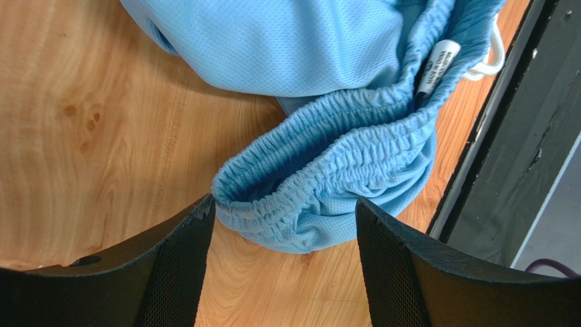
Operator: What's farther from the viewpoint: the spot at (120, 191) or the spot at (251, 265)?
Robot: the spot at (251, 265)
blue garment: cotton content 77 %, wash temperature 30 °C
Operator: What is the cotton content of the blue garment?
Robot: The cotton content of the blue garment is 77 %.
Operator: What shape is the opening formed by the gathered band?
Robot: A long, narrow oval
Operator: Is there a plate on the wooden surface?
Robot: No, there is no plate in view.
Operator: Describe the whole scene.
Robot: A light blue garment with a gathered elastic band lies on a wood-grain surface, with a white cord and a small white label near its upper right. Two black gripper fingers reach in from the bottom of the view. A dark strip and a grey area run along the right side.
